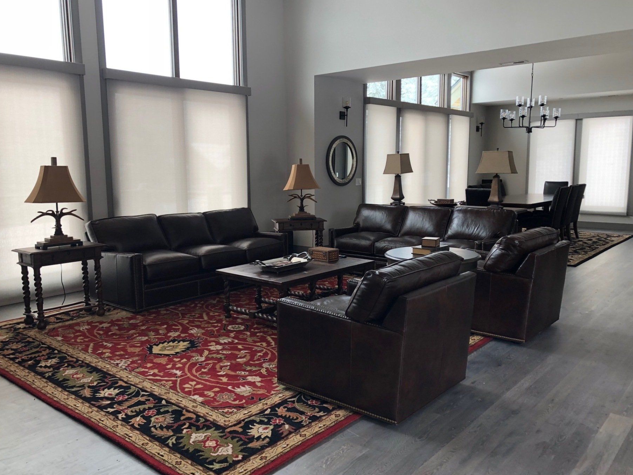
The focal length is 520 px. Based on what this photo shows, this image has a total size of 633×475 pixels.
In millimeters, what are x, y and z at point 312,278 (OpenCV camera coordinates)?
(-31, 328, 4194)

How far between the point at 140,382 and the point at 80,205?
9.31ft

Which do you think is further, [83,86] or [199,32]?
[199,32]

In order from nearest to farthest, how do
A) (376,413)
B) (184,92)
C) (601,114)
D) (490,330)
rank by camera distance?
(376,413) → (490,330) → (184,92) → (601,114)

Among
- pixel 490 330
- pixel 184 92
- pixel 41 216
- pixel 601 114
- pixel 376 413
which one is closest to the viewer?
pixel 376 413

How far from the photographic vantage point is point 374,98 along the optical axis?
26.6ft

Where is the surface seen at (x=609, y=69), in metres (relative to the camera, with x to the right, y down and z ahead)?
(5.30, -3.03, 9.43)

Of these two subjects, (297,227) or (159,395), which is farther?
(297,227)

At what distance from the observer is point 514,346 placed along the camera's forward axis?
3.85 m

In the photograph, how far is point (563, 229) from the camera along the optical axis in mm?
8620

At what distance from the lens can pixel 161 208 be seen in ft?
19.9

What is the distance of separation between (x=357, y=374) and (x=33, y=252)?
302cm

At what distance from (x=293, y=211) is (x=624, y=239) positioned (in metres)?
5.83

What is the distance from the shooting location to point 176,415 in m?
2.78

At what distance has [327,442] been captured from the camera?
2.50 meters

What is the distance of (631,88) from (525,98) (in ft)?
5.91

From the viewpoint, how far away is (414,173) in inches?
379

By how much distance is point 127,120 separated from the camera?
18.6 ft

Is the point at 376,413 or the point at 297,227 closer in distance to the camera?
the point at 376,413

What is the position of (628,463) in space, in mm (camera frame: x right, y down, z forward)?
(1389, 1003, 2311)

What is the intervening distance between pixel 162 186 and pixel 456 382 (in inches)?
166

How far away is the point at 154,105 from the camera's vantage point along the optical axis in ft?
19.4

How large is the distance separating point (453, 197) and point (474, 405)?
828 centimetres
